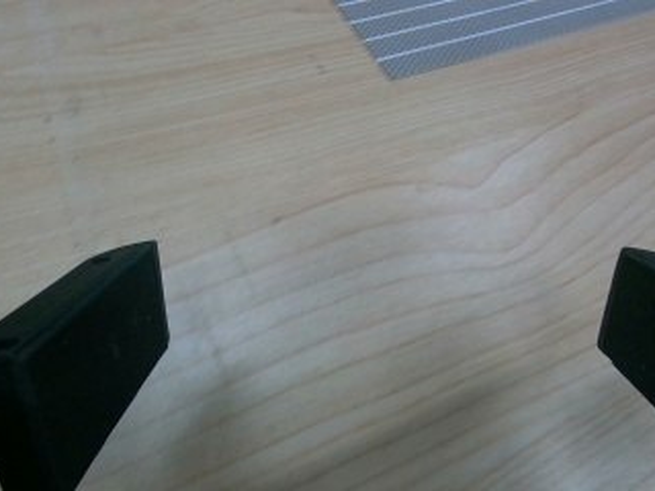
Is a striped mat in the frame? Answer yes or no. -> yes
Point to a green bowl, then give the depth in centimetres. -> not in frame
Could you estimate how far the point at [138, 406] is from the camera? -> 11.2 centimetres
